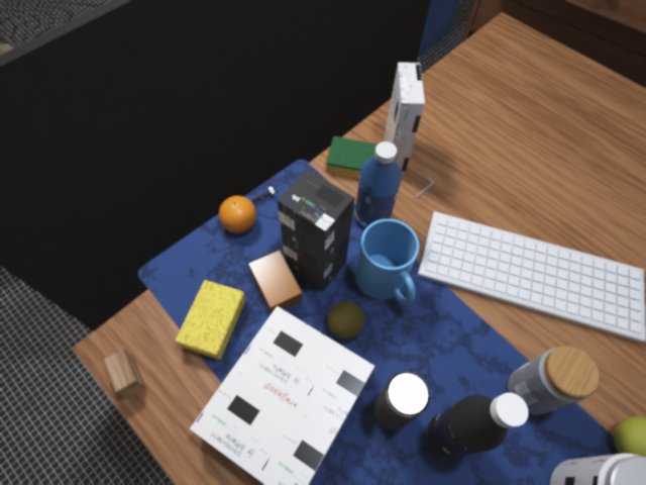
the jar at x=555, y=379 distance to camera (cm) = 53.8
the sponge at x=211, y=320 camera depth (cm) = 66.6
the box at x=284, y=401 depth from viewpoint (cm) = 58.8
the jar at x=555, y=379 distance from the bottle at x=475, y=424 (cm) = 13.7
depth reading for the bottle at x=475, y=424 (cm) = 47.5
z offset the surface at x=80, y=459 from the surface at x=594, y=379 (cm) = 69.1
